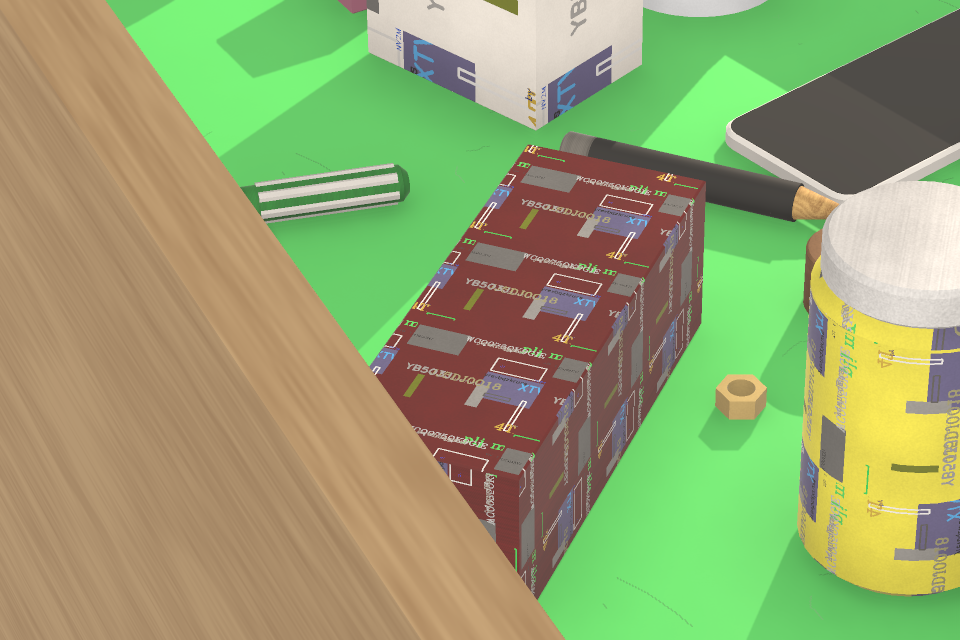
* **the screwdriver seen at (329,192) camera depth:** 132.3 cm
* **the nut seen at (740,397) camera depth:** 121.9 cm
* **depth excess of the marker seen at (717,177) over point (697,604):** 18.5 cm
